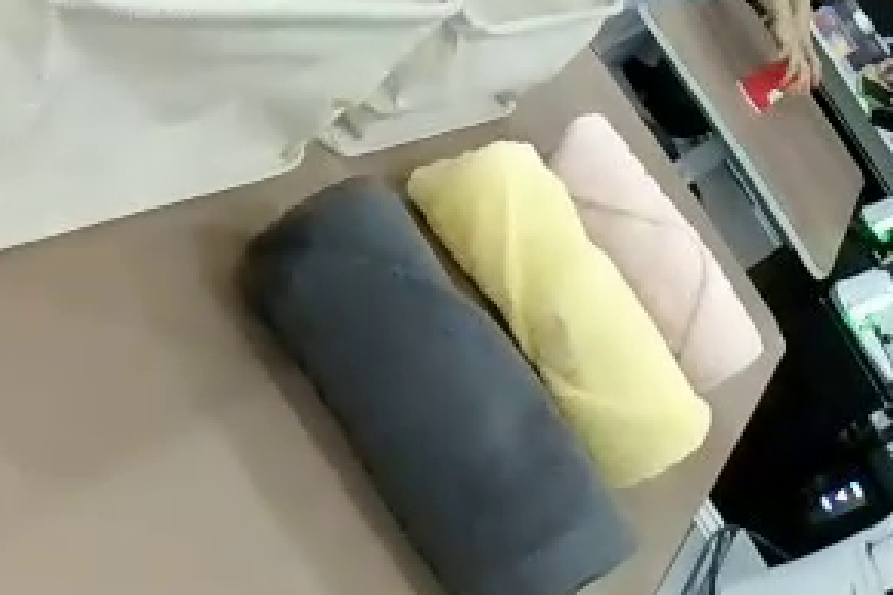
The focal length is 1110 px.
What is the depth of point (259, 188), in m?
0.56
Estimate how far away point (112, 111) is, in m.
0.38
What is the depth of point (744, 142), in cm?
192.3
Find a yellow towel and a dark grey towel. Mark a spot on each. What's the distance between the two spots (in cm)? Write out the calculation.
Yellow towel: pixel (492, 203), depth ≈ 62.3 cm
Dark grey towel: pixel (449, 421), depth ≈ 46.8 cm
Difference in the image plane ≈ 12.6 cm
Depth difference = 62.3 − 46.8 = 15.5 cm
Distance = √(difference in the image plane² + depth difference²) = √(12.6² + 15.5²) = 20.0 cm
